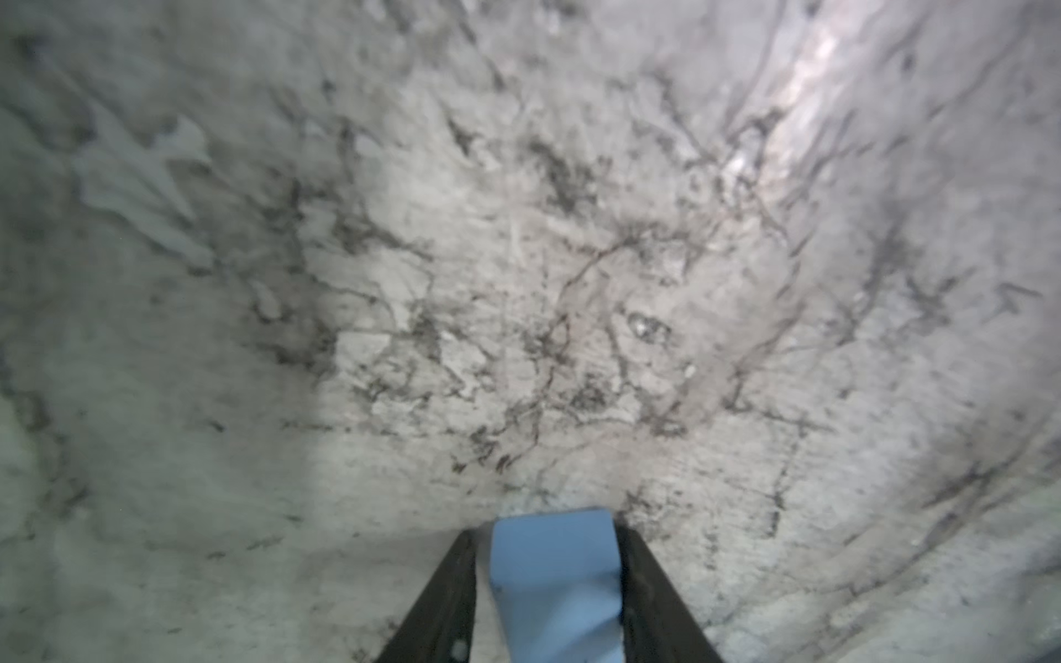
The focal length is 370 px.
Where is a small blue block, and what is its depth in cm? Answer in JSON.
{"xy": [554, 556], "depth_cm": 8.0}
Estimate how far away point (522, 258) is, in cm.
6.1
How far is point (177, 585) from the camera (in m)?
0.09
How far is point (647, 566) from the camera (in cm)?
7.6
